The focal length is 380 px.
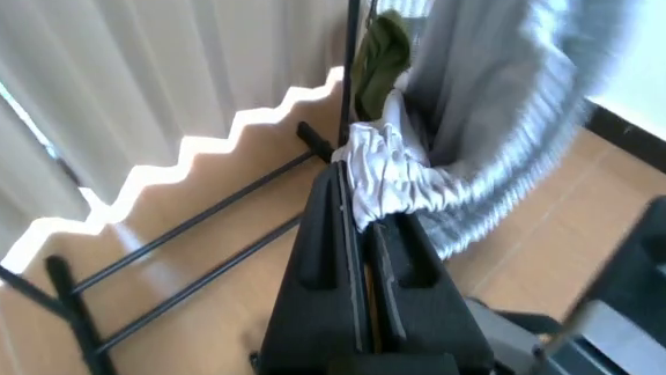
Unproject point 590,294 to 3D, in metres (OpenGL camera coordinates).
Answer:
(0.274, -0.114, -0.405)

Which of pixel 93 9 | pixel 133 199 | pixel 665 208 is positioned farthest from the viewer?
pixel 133 199

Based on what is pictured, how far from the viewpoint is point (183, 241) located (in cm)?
94.0

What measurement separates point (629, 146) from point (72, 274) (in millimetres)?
1595

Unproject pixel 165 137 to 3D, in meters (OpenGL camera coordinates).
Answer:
(-0.422, 0.128, -0.938)

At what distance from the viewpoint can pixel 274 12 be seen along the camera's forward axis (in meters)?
0.931

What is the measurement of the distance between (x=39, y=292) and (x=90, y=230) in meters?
0.280

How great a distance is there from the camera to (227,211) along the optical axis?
100.0 cm

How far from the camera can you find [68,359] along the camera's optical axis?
781 mm

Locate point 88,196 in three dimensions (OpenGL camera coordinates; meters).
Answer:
(-0.601, -0.021, -0.903)

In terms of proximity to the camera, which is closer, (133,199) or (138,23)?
(138,23)

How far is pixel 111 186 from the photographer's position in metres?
0.924

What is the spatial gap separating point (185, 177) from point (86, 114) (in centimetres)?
31.5

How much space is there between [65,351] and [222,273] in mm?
362

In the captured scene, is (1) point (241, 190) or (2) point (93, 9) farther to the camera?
(1) point (241, 190)

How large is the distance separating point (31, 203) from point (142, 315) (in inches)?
14.05

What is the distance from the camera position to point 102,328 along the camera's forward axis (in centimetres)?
81.3

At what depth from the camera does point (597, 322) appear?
0.374 metres

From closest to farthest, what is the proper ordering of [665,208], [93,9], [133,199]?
[665,208] → [93,9] → [133,199]

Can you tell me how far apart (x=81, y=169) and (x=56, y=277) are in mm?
256

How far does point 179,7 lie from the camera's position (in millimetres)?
767

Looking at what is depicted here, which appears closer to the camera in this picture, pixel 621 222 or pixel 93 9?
pixel 93 9

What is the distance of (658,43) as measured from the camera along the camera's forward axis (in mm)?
1038
